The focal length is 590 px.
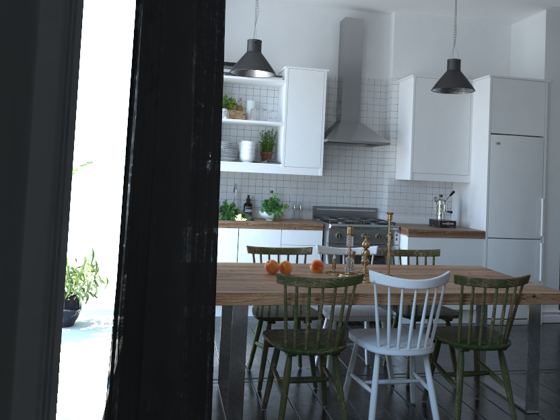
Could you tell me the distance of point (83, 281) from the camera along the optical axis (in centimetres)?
208

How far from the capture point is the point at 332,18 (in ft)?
19.8

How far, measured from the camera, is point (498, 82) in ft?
18.1

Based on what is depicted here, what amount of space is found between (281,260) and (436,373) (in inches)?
74.1

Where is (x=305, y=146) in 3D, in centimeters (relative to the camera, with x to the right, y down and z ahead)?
(24, -61, 569)

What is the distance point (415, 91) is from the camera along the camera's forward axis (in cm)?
571

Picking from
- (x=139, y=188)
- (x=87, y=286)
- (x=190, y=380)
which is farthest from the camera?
(x=87, y=286)

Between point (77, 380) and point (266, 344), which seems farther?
point (266, 344)

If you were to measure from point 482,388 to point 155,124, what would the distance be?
406cm

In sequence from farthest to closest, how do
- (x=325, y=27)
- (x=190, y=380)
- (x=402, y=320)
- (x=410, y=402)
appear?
1. (x=325, y=27)
2. (x=402, y=320)
3. (x=410, y=402)
4. (x=190, y=380)

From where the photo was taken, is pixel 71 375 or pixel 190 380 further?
pixel 71 375

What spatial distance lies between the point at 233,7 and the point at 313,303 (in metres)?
3.79

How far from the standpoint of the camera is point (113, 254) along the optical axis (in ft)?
7.57

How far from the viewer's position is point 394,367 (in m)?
4.27

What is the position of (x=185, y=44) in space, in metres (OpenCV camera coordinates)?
(-0.06, -0.10, 0.35)

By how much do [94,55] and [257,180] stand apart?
3810 mm

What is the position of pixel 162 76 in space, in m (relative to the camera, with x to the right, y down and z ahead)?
(-0.07, -0.08, 0.34)

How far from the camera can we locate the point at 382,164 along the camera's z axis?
20.5 ft

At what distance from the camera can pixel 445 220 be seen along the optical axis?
5.82 meters

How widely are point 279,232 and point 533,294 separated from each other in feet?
8.76

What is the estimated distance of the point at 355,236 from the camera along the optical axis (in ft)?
18.2

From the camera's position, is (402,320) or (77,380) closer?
(77,380)

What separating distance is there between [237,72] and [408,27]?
2189mm
